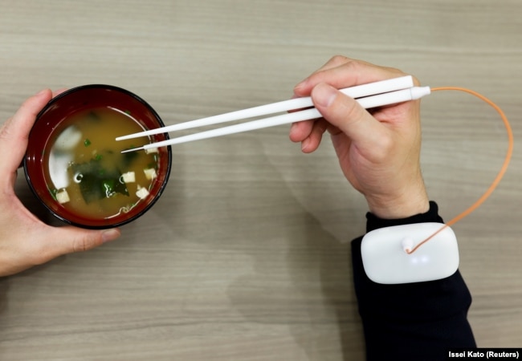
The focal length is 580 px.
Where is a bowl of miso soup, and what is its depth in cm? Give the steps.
Pixel: (96, 156)
Endpoints: (64, 92), (127, 222)
Size in pixels = sqrt((127 - 64)^2 + (222 - 92)^2) = 144 px
Actual size ≈ 11.6 cm
Distance = focal length * actual size / size in pixels = 580 * 11.6 / 144 = 46.7 cm
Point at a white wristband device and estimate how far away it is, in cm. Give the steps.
Pixel: (413, 264)
Endpoints: (362, 257), (458, 250)
Size in pixels = sqrt((458 - 362)^2 + (257 - 250)^2) = 96 px
Actual size ≈ 7.5 cm
Distance = focal length * actual size / size in pixels = 580 * 7.5 / 96 = 45.3 cm
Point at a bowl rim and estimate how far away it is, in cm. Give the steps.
Pixel: (146, 205)
Endpoints: (96, 228), (104, 85)
Size in pixels = sqrt((104 - 96)^2 + (228 - 85)^2) = 143 px
Actual size ≈ 10.5 cm
Distance = focal length * actual size / size in pixels = 580 * 10.5 / 143 = 42.6 cm
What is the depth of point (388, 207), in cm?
48.4
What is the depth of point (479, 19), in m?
0.567
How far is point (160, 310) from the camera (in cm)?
49.9
